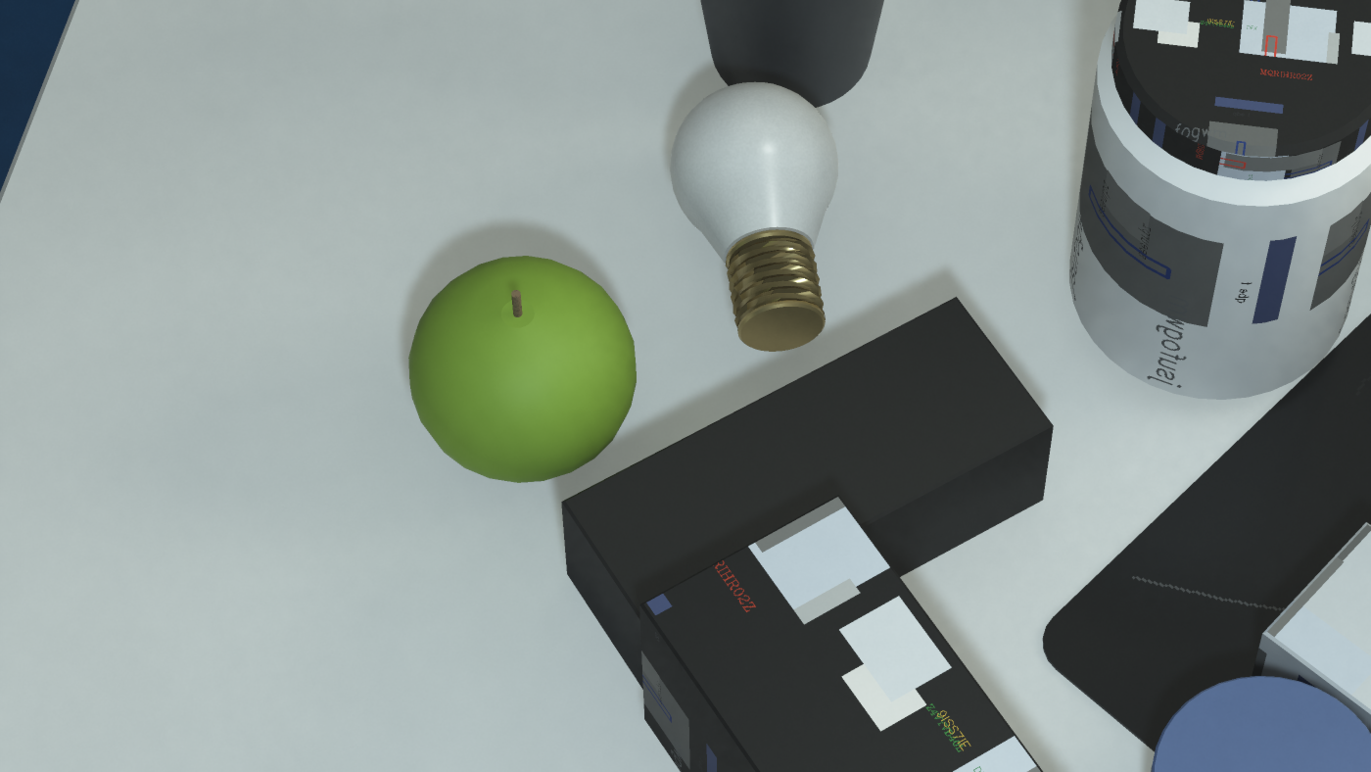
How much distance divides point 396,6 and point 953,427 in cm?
24.3

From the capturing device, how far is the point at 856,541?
39.23 inches

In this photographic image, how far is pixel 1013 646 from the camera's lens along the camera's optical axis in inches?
41.62

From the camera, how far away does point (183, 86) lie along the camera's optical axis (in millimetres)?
1158

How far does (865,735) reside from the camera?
968 mm

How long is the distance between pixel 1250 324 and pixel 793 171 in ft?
0.448

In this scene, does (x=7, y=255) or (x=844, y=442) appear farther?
(x=7, y=255)

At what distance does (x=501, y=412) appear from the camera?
1042mm

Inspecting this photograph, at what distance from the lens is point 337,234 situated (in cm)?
113.0

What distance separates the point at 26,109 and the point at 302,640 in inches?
43.69

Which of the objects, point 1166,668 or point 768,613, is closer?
point 768,613

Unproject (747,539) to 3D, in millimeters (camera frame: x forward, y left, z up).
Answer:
(1026, -17, -41)

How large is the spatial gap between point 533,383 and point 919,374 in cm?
10.6

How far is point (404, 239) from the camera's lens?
3.702ft

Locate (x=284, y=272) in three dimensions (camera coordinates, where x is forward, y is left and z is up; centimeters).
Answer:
(112.3, 11.7, 3.3)

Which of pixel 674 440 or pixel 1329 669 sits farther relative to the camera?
pixel 674 440

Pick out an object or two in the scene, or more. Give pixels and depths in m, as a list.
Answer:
- block (817,438): 1.042 m

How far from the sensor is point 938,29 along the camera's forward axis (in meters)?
1.166
